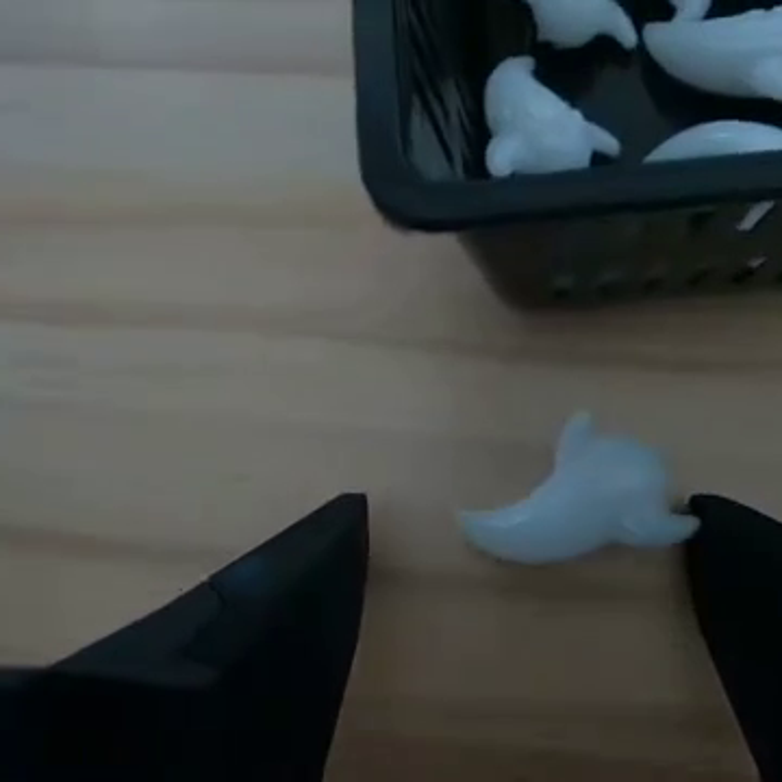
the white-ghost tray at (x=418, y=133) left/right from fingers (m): left: 0.016
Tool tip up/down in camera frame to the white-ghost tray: up
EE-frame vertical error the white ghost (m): up: 0.003
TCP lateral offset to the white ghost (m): right: 0.006
